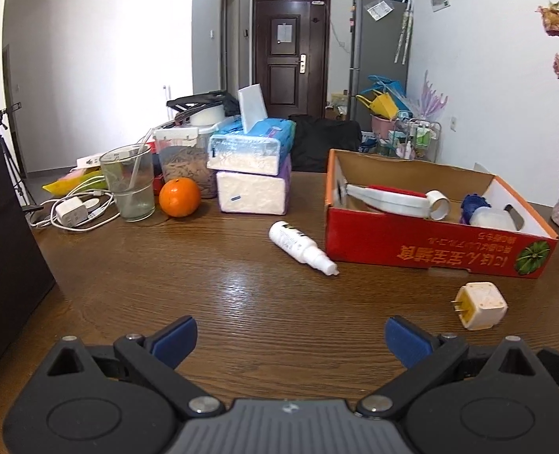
Question: Need to know the nearer one: the spot at pixel (253, 173) or the spot at pixel (200, 72).
Answer: That would be the spot at pixel (253, 173).

Question: Is it the spot at pixel (346, 273) or the spot at pixel (275, 42) that's closer to the camera?
Answer: The spot at pixel (346, 273), I think.

Question: What's the depth of the spot at pixel (248, 369) in this frame?
Answer: 23 centimeters from the camera.

Question: How far from the camera would you say the spot at pixel (130, 283) is?
Answer: It's about 31 centimeters away.

Question: Tell me how far into the scene the spot at pixel (241, 195) sits, measured from the camera.
Answer: It's roughly 43 centimeters from the lens.

